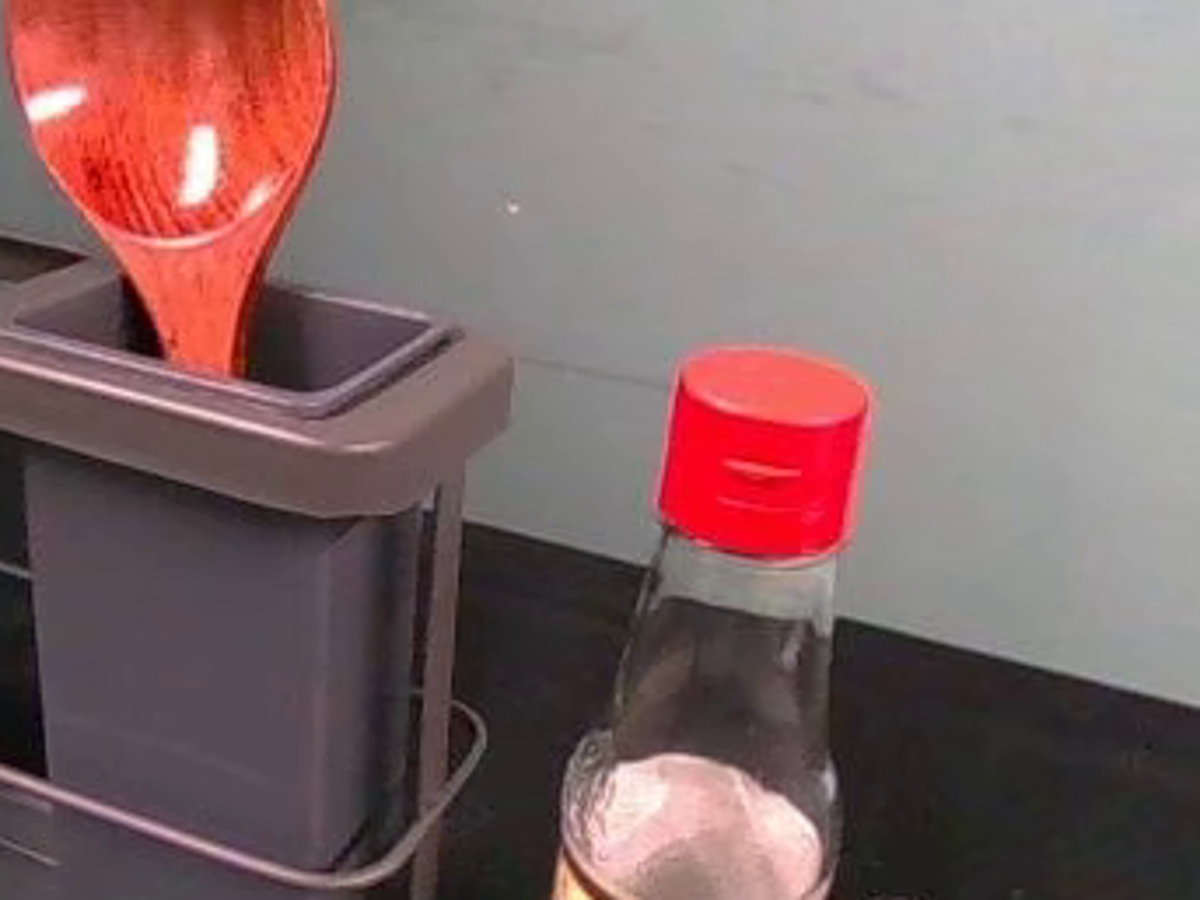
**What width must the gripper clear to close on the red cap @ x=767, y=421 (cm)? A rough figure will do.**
3 cm

